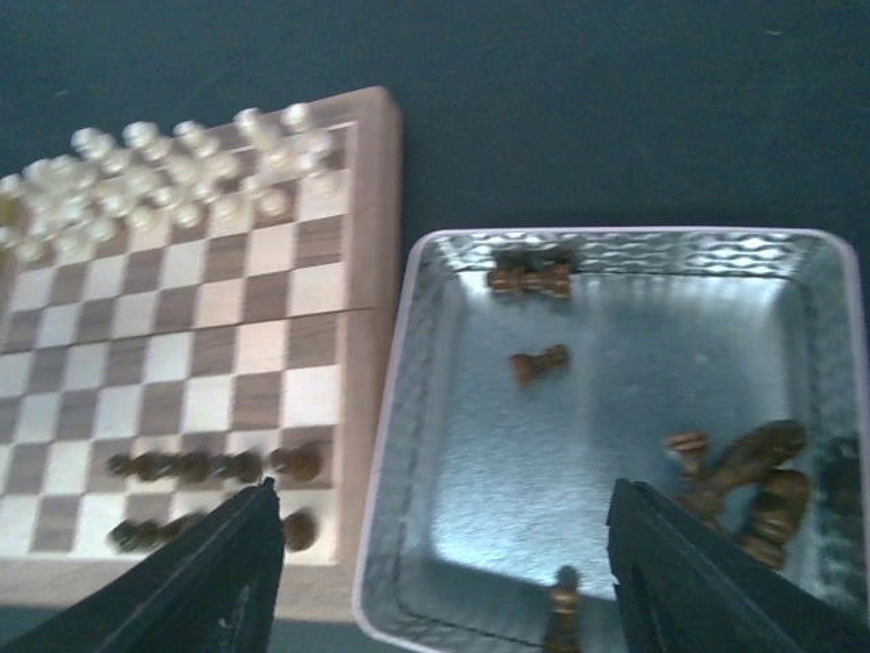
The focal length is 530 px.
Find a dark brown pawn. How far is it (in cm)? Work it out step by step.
Location: (301, 529)
Edges: (296, 512), (303, 550)
Apparent size = sqrt((303 - 296)^2 + (550 - 512)^2) = 39 px
Physical size ≈ 1.7 cm
Distance = focal length * physical size / apparent size = 530 * 1.7 / 39 = 23.1 cm
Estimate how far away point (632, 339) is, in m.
0.249
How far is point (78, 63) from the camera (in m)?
0.466
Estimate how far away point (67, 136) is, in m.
0.436
